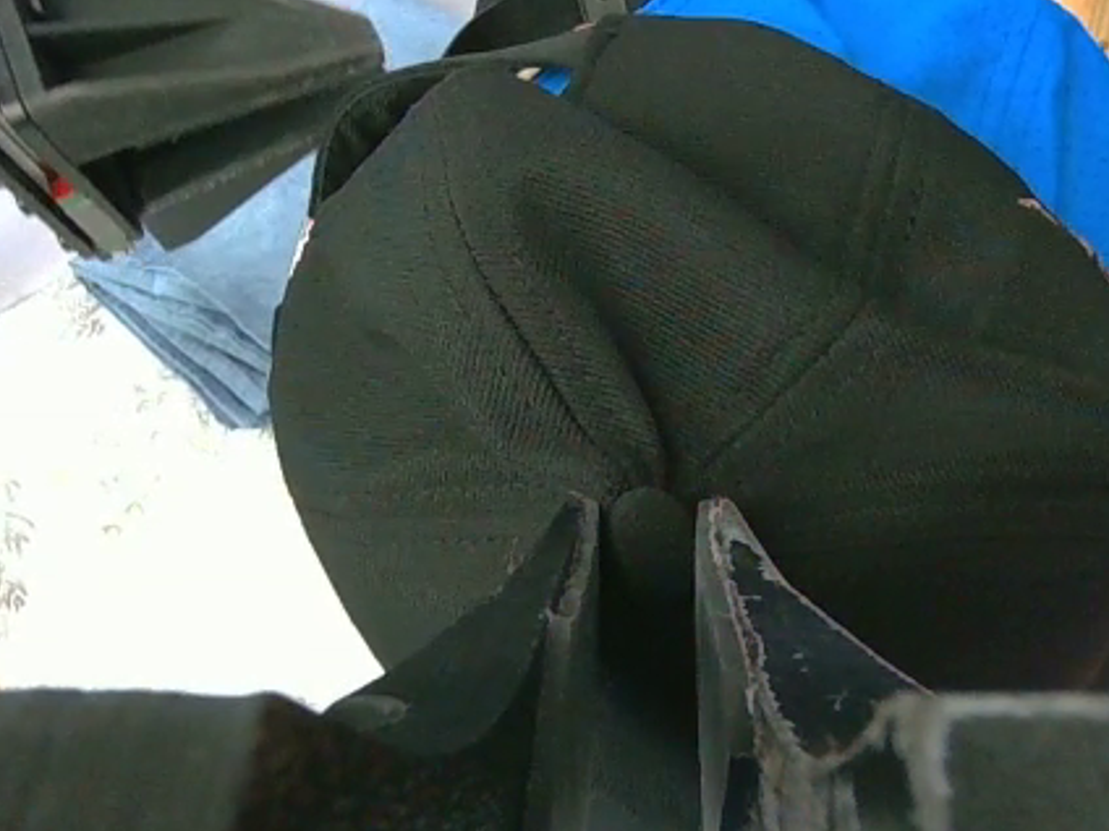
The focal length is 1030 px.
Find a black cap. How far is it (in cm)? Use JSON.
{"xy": [715, 270], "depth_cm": 16.4}
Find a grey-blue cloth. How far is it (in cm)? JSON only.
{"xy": [200, 301], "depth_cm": 49.9}
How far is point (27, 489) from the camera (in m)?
0.51
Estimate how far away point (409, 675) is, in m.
0.09
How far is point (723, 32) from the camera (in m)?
0.20
